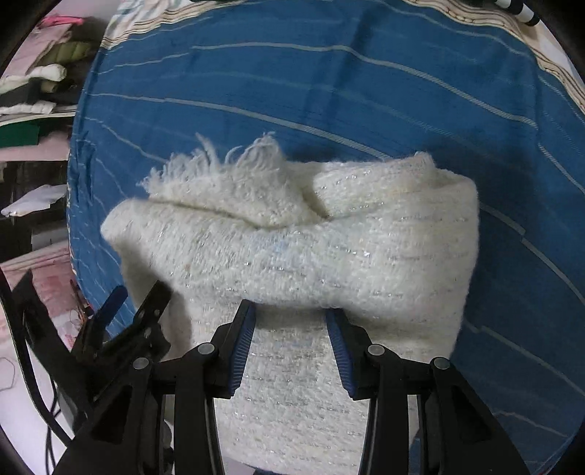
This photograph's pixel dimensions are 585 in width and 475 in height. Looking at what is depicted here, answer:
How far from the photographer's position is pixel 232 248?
0.134 metres

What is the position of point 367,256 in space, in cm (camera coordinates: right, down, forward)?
(3.9, 0.6, 11.5)

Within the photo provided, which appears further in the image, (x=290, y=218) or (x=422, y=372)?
(x=290, y=218)

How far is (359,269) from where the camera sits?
0.384 ft

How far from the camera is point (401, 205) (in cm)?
11.0

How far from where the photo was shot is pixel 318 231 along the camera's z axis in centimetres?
12.5

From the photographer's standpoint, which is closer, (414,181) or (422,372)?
(422,372)

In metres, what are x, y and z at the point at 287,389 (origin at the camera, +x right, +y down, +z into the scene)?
(-0.004, 0.097, 0.130)

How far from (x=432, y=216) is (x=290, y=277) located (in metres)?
0.086

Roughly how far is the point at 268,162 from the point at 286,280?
0.072 m

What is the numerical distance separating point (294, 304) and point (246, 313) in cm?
2.9

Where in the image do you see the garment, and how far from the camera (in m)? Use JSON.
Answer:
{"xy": [329, 248], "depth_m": 0.121}

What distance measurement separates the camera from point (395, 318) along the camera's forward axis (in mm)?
117

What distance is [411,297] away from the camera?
0.364 ft

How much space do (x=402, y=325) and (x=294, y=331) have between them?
0.219 feet

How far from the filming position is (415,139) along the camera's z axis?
128 mm

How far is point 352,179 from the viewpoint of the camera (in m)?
0.123

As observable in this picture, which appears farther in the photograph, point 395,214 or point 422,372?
point 395,214
